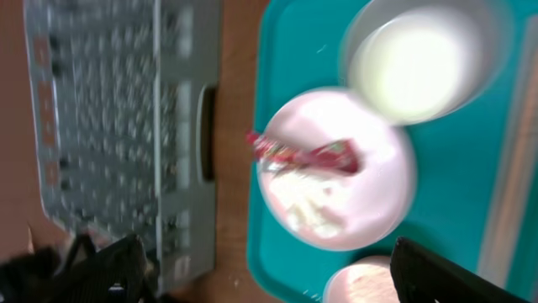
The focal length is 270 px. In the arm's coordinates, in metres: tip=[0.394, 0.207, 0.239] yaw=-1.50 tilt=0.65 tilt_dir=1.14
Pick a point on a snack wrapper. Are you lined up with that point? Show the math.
Snack wrapper: pixel (334, 156)
Where the gripper would land if it went straight down: (391, 159)
Error right in the image ≈ -0.060 m
Error up in the image ≈ -0.003 m
Image right, in the arm's axes = (cos(yaw), sin(yaw)) = (cos(-1.50), sin(-1.50)) = (0.071, -0.997)
Image up, in the arm's axes = (-sin(yaw), cos(yaw)) = (0.997, 0.071)
Move = error right × image right + error up × image up = -0.060 × (0.071, -0.997) + (-0.003) × (0.997, 0.071) = (-0.007, 0.060) m
Goal = tip + move = (0.394, 0.207) + (-0.007, 0.060) = (0.387, 0.267) m
Length of the move = √((-0.007)² + 0.060²) = 0.060 m
Lined up (within 0.02 m)? 0.060 ≥ 0.02, so no
